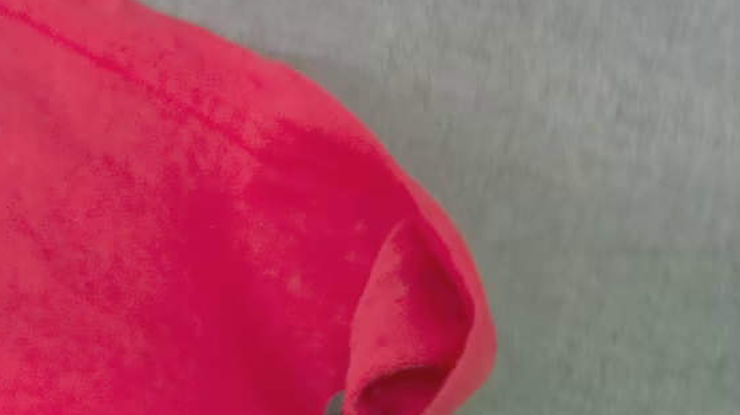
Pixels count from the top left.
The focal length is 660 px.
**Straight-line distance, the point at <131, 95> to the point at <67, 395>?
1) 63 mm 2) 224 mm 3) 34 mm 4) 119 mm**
1

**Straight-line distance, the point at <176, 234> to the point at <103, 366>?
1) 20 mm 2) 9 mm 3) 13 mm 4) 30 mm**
4

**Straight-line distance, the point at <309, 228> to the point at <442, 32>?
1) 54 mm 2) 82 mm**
1

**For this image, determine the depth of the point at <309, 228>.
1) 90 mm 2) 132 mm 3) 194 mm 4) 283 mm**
2

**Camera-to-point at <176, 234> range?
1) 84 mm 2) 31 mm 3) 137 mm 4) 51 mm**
3

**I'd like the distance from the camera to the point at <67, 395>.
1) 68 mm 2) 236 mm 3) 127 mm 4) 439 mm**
3

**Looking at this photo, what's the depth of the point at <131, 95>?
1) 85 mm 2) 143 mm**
2

